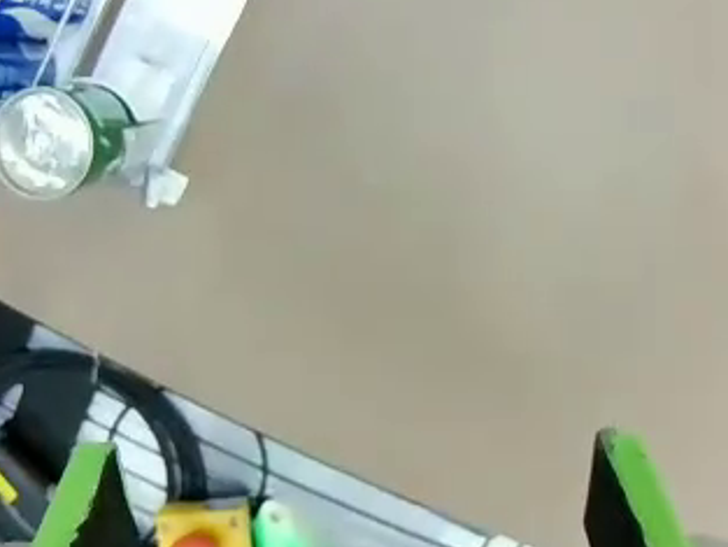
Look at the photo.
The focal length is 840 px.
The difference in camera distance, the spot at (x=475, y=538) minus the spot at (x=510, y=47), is 23.3 cm.
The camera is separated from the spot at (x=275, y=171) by 50.9 cm.
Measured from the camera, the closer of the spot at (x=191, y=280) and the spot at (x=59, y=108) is the spot at (x=59, y=108).
